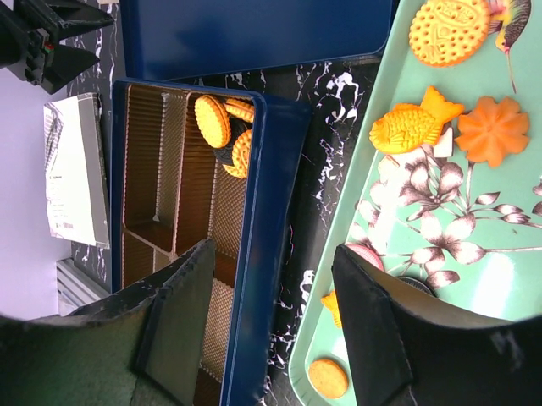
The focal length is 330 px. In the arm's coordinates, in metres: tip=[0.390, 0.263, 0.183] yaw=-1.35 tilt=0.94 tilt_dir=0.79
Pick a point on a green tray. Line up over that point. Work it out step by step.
Green tray: pixel (500, 283)
Spot straight below the gripper: (384, 210)
Error right in the image ~ 0.084 m
Error up in the image ~ -0.046 m
Image right, in the arm's axes = (cos(yaw), sin(yaw)) = (cos(-1.35), sin(-1.35)) = (0.219, -0.976)
Image up, in the arm's axes = (-sin(yaw), cos(yaw)) = (0.976, 0.219)
Move = error right * image right + error up * image up = 0.084 * (0.219, -0.976) + (-0.046) * (0.976, 0.219) = (-0.026, -0.092) m
Goal = tip + move = (0.390, 0.263) + (-0.026, -0.092) = (0.364, 0.171) m
Distance to move = sqrt((-0.026)**2 + (-0.092)**2) = 0.096 m
Lined up before the move (within 0.02 m)? 0.096 >= 0.02, so no
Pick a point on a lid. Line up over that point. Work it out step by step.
Lid: pixel (175, 38)
Spot straight below the gripper: (384, 210)
Error right in the image ~ -0.259 m
Error up in the image ~ 0.192 m
Image right, in the arm's axes = (cos(yaw), sin(yaw)) = (cos(-1.35), sin(-1.35)) = (0.219, -0.976)
Image up, in the arm's axes = (-sin(yaw), cos(yaw)) = (0.976, 0.219)
Move = error right * image right + error up * image up = -0.259 * (0.219, -0.976) + 0.192 * (0.976, 0.219) = (0.131, 0.295) m
Goal = tip + move = (0.390, 0.263) + (0.131, 0.295) = (0.521, 0.558) m
Distance to move = sqrt(0.131**2 + 0.295**2) = 0.323 m
Lined up before the move (within 0.02 m)? 0.323 >= 0.02, so no
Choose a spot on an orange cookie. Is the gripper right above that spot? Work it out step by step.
Orange cookie: pixel (449, 29)
Spot straight below the gripper: (384, 210)
Error right in the image ~ 0.046 m
Error up in the image ~ 0.125 m
Image right, in the arm's axes = (cos(yaw), sin(yaw)) = (cos(-1.35), sin(-1.35)) = (0.219, -0.976)
Image up, in the arm's axes = (-sin(yaw), cos(yaw)) = (0.976, 0.219)
Move = error right * image right + error up * image up = 0.046 * (0.219, -0.976) + 0.125 * (0.976, 0.219) = (0.132, -0.018) m
Goal = tip + move = (0.390, 0.263) + (0.132, -0.018) = (0.522, 0.245) m
Distance to move = sqrt(0.132**2 + (-0.018)**2) = 0.133 m
Lined up (within 0.02 m)? 0.133 >= 0.02, so no
